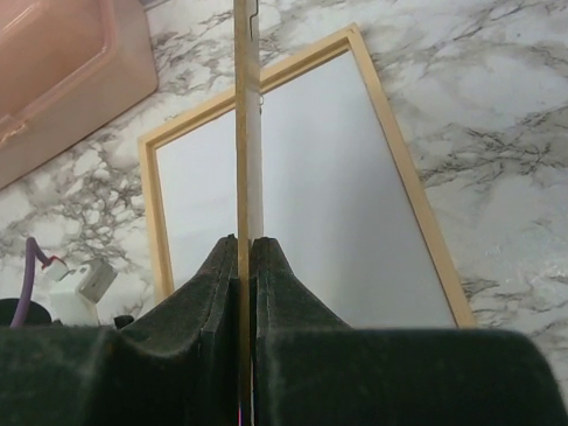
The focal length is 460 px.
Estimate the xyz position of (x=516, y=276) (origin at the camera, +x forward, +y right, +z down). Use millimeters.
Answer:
(415, 206, 56)

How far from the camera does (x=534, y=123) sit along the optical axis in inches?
17.25

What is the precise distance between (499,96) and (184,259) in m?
0.40

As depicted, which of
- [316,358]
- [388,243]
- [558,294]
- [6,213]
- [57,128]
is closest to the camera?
[316,358]

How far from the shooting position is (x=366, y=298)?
467 mm

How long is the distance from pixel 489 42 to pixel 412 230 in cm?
21.5

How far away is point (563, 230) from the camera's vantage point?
407 millimetres

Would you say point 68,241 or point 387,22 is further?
point 68,241

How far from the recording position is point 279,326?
3.13 inches

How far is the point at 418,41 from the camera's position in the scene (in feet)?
1.68

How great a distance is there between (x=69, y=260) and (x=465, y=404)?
718 mm

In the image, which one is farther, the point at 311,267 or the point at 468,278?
the point at 311,267

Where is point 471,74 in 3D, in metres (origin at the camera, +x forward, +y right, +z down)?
(0.477, 0.197, -0.146)

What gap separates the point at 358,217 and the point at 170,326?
42.3 cm

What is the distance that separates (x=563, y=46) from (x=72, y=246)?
0.66 metres

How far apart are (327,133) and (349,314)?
205 millimetres

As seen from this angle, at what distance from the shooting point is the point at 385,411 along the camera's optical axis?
0.102 feet

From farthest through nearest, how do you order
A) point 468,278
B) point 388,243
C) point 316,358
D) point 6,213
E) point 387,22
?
point 6,213
point 387,22
point 388,243
point 468,278
point 316,358

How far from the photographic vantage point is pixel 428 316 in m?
0.44

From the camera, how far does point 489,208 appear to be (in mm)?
438

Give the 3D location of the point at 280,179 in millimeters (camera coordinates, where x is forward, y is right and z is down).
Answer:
(544, -5, -40)

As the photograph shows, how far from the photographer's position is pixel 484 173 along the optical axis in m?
0.45

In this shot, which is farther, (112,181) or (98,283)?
(112,181)
